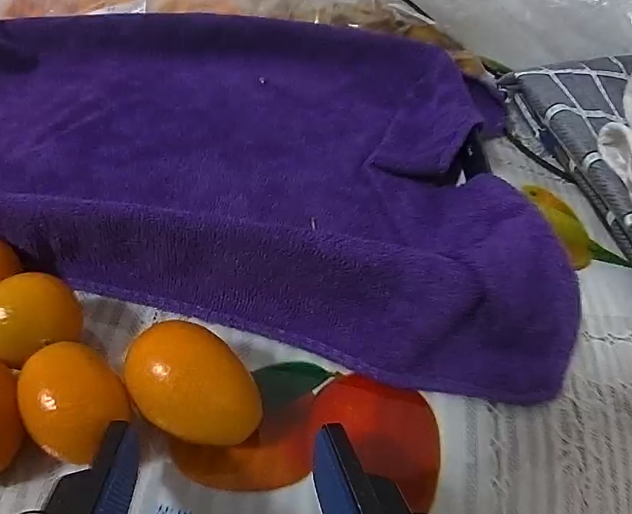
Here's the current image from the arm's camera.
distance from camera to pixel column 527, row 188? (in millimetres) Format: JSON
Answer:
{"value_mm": 249}
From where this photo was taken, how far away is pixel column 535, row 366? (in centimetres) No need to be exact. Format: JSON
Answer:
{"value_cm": 15}
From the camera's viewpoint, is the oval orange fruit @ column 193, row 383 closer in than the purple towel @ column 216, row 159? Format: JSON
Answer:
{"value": true}
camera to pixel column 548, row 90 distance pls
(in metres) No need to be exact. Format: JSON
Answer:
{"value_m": 0.27}
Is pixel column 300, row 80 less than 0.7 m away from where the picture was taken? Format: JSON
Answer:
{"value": true}
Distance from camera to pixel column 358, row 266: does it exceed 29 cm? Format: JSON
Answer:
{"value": false}
